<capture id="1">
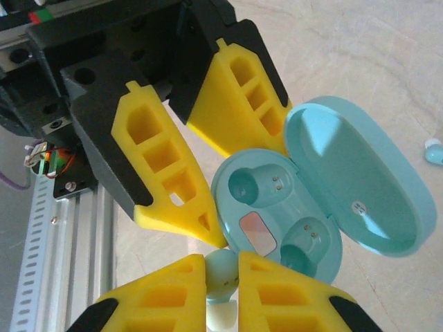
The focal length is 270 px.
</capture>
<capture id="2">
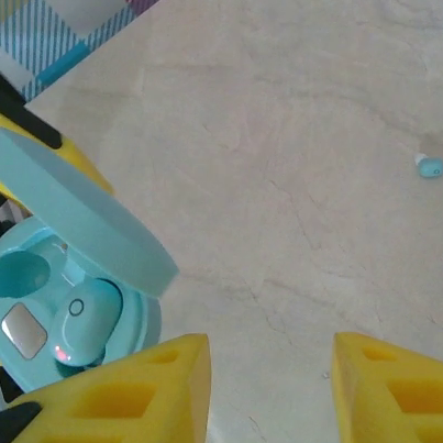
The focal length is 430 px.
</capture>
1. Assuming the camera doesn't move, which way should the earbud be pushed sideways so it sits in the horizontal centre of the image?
right
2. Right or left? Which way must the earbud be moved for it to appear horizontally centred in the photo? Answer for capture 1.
left
